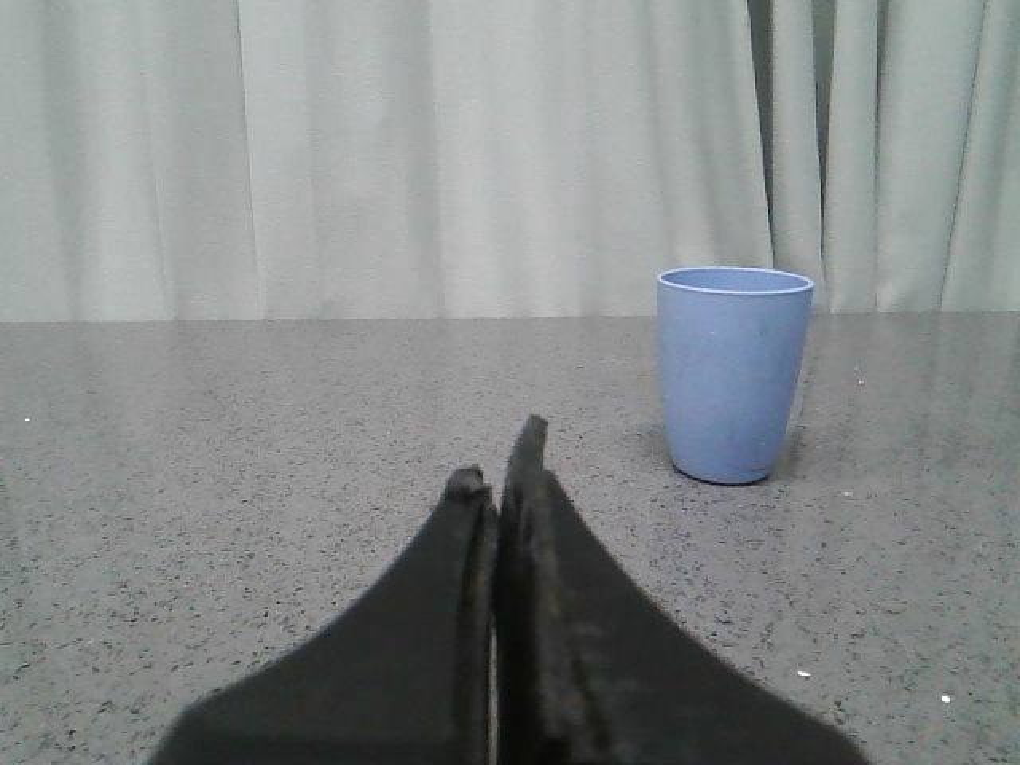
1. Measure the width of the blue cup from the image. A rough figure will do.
7cm.
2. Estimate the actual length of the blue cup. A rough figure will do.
12cm.
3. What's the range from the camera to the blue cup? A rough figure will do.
39cm.
